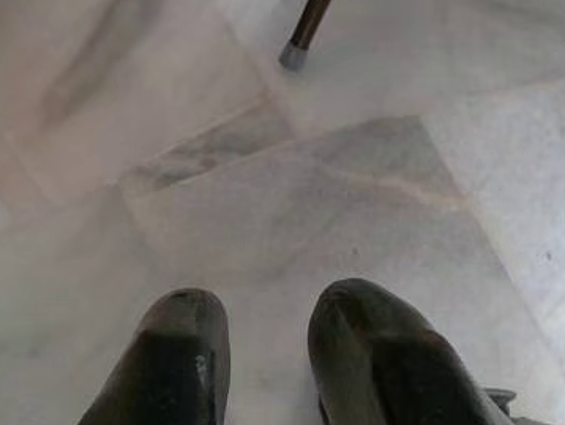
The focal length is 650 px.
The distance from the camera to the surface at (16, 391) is 670 millimeters.
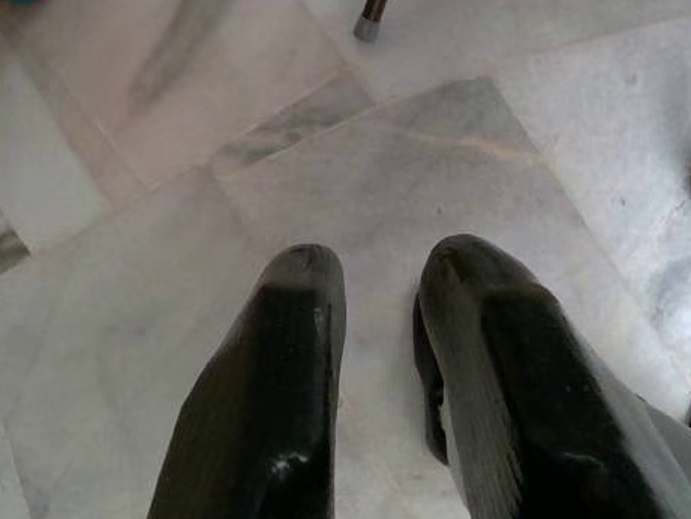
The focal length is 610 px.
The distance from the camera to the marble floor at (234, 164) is 700 millimeters.
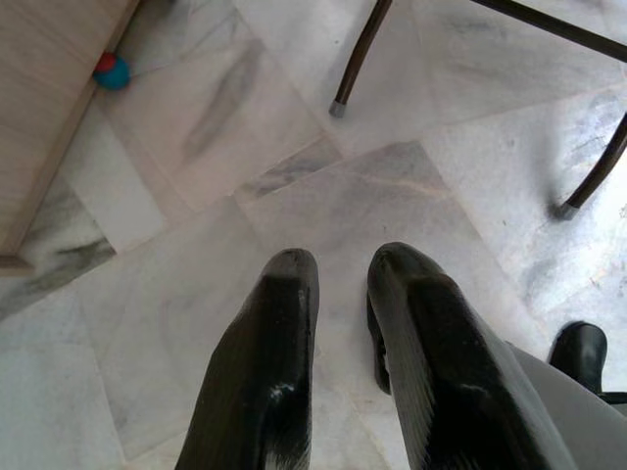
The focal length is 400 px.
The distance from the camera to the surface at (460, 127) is 683 millimeters.
